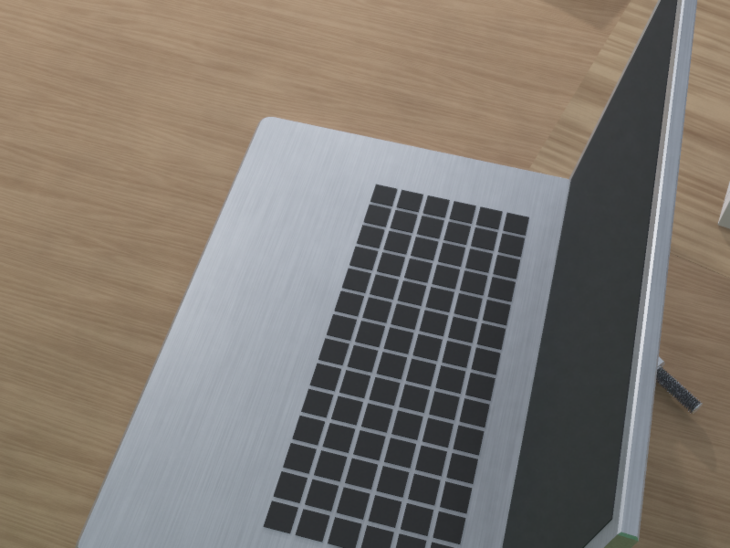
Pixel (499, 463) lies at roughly 61.6 centimetres from the camera.
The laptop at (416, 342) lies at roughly 66.1 centimetres from the camera.
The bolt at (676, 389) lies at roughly 64.9 centimetres from the camera.
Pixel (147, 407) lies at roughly 63.1 centimetres from the camera.
